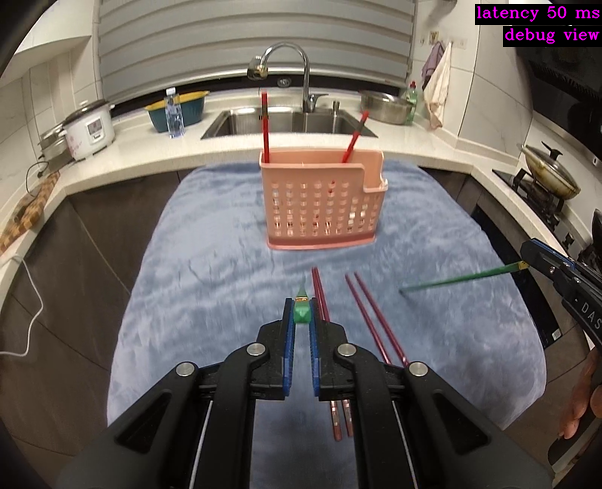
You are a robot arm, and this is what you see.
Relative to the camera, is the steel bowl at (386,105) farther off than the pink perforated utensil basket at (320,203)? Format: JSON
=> {"answer": true}
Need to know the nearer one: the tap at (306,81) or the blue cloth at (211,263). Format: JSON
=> {"answer": "blue cloth"}
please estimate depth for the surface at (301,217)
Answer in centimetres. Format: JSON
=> {"answer_cm": 33.6}
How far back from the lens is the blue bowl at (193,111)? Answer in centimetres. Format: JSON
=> {"answer_cm": 70.7}
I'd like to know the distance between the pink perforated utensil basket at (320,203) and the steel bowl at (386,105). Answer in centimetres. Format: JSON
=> {"answer_cm": 78.2}
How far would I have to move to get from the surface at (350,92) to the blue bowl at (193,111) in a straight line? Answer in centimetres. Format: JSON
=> {"answer_cm": 79.5}
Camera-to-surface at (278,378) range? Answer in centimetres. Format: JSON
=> {"answer_cm": 6.5}
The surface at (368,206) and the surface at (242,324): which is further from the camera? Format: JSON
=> {"answer": "surface at (368,206)"}
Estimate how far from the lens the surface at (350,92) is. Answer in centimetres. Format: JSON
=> {"answer_cm": 101.7}
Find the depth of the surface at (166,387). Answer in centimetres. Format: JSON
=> {"answer_cm": 5.0}
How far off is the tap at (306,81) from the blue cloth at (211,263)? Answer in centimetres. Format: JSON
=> {"answer_cm": 86.6}
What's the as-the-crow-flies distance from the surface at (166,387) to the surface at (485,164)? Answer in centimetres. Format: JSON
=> {"answer_cm": 110.9}
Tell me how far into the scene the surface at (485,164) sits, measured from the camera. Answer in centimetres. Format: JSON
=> {"answer_cm": 69.9}
